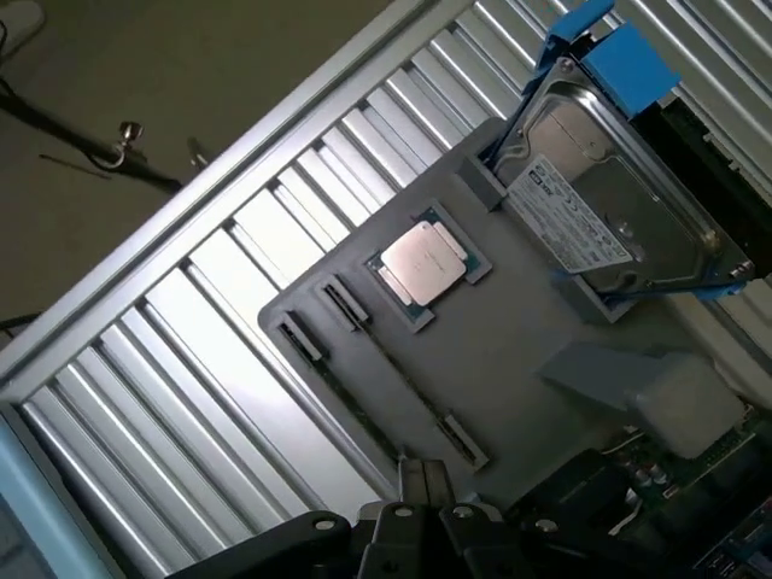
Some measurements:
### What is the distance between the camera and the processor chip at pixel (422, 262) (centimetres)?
29.1 cm.

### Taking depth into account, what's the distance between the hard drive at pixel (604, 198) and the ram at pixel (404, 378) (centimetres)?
16.0 cm.

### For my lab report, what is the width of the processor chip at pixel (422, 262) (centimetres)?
4.4 cm.

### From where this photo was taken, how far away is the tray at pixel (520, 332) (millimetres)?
300 mm.

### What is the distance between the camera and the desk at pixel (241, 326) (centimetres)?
31.5 cm.

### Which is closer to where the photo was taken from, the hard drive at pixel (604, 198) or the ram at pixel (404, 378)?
The hard drive.

